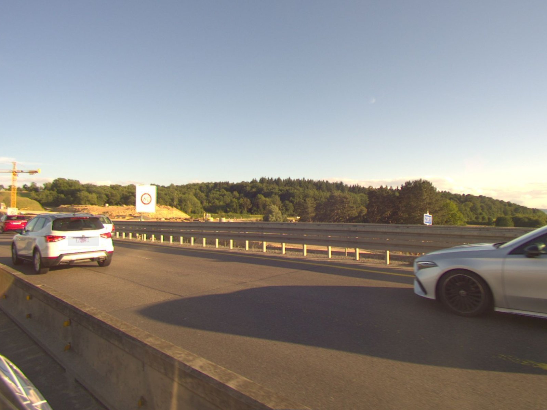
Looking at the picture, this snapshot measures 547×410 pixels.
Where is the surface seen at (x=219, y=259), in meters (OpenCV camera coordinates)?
(-1.82, 1.81, 11.72)

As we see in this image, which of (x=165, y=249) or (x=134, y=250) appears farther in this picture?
(x=165, y=249)

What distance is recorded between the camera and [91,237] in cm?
761

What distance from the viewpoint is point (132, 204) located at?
811 inches

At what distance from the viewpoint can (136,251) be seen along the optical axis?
8426mm

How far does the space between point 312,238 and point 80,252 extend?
6.63m

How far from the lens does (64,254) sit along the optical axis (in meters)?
7.31

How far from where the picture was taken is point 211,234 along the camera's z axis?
15.0m

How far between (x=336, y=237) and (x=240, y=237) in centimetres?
450

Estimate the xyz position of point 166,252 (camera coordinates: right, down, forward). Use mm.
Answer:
(-4422, 1930, 14304)

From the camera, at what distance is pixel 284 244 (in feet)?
39.6

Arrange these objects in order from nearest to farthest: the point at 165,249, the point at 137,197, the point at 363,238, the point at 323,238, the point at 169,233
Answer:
1. the point at 363,238
2. the point at 323,238
3. the point at 165,249
4. the point at 169,233
5. the point at 137,197

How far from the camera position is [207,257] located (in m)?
12.2

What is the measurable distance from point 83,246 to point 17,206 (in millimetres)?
58961

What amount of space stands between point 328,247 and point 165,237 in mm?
10153

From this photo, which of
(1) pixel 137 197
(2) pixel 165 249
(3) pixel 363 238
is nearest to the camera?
(3) pixel 363 238

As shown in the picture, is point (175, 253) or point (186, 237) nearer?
point (175, 253)

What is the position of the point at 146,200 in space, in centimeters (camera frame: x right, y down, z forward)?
(-779, -30, 2118)

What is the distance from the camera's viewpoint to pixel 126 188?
20774mm

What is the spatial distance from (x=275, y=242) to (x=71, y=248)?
6.66 metres

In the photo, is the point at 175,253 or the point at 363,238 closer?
the point at 363,238

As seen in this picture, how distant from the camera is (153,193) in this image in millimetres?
21532

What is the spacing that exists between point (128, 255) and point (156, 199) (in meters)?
14.2
